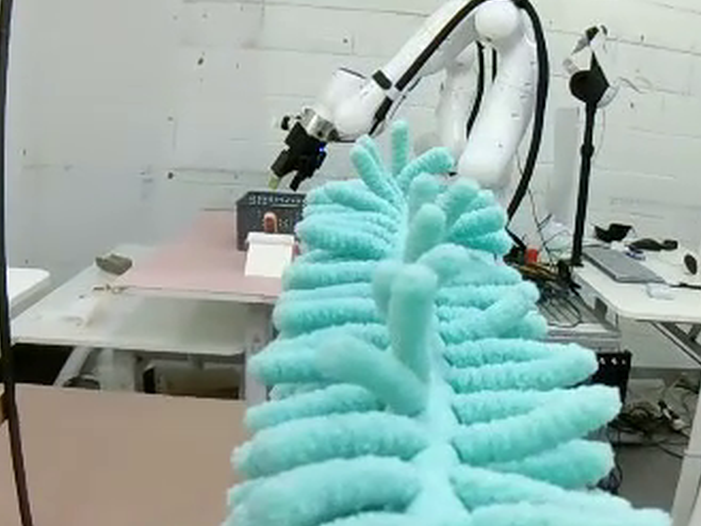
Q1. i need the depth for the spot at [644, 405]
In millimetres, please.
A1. approximately 3086mm

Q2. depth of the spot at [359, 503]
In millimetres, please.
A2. approximately 92mm

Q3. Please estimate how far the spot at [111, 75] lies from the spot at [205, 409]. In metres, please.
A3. approximately 2.756m

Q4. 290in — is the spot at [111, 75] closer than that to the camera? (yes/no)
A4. yes

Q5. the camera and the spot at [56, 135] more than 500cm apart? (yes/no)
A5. no

